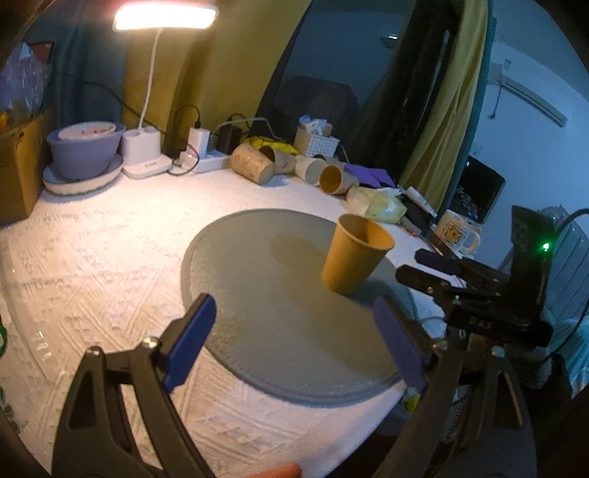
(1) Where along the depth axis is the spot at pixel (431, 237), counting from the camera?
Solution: 0.498 m
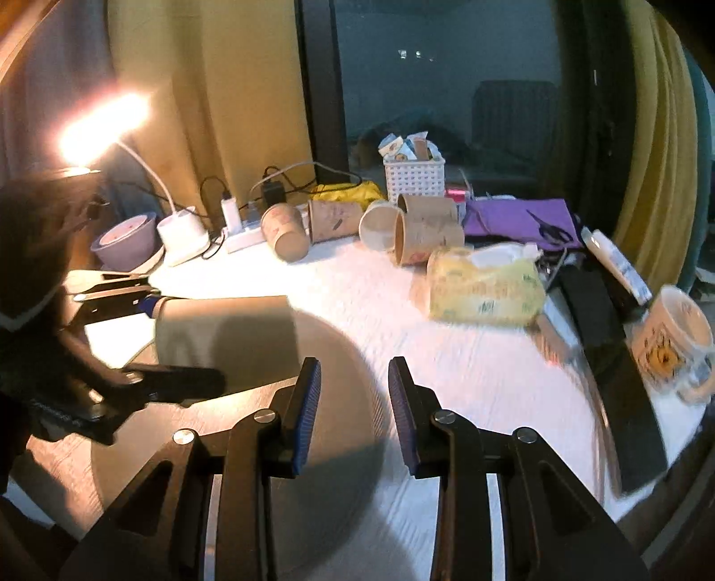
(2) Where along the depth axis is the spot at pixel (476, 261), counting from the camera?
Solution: 0.248 m
